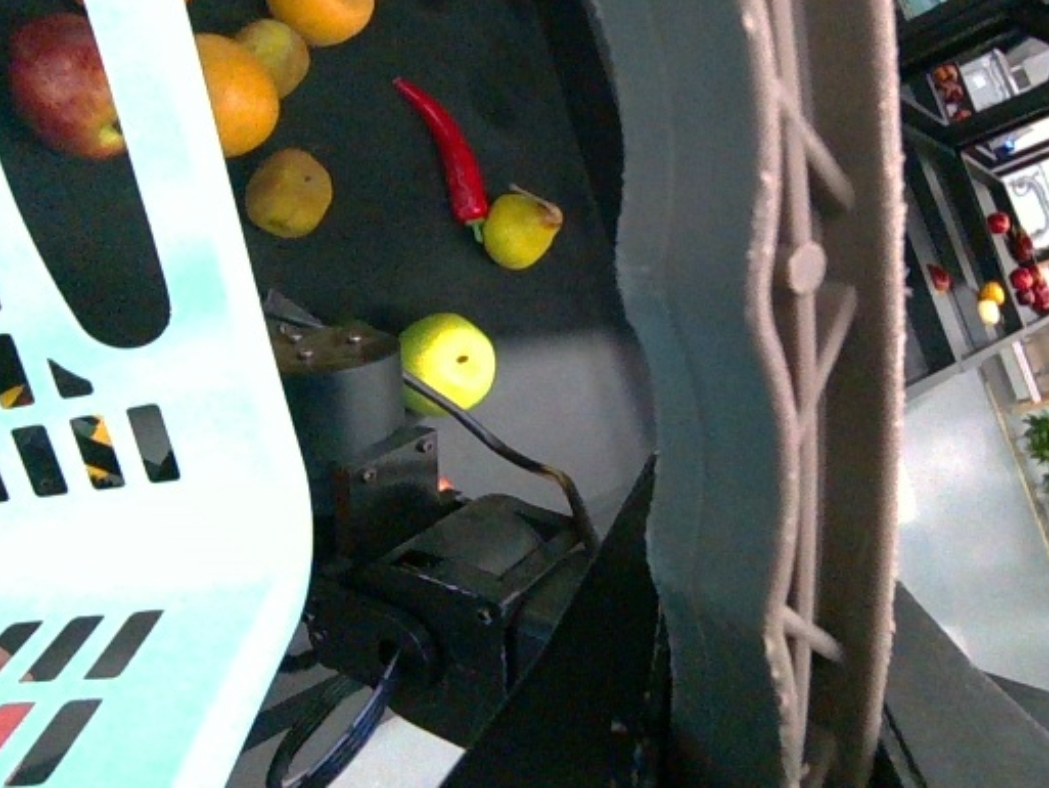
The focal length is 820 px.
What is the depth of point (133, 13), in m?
0.192
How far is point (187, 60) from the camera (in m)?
0.196
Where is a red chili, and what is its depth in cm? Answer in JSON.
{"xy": [465, 179], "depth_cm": 72.8}
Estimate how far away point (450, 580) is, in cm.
25.2
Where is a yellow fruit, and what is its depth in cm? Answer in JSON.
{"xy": [287, 195], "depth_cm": 54.8}
